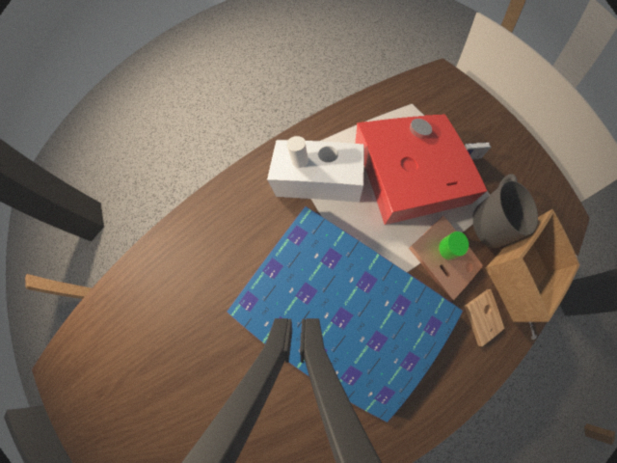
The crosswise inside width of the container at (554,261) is 9.3 cm.
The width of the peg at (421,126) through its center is 3.2 cm.
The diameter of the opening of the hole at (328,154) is 2.7 cm.
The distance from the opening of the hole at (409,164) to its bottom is 0.3 cm.
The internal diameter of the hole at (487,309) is 1.4 cm.
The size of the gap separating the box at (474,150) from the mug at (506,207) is 5.9 cm.
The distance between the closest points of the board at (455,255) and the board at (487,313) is 2.3 cm.
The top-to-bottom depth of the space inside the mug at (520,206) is 6.6 cm.
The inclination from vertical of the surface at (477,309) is 90°.
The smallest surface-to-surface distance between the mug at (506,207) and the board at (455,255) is 3.2 cm.
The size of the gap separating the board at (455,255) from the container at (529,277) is 1.3 cm.
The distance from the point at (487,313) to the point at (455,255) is 11.2 cm.
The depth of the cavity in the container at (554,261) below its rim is 7.2 cm.
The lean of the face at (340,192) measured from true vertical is 0°.
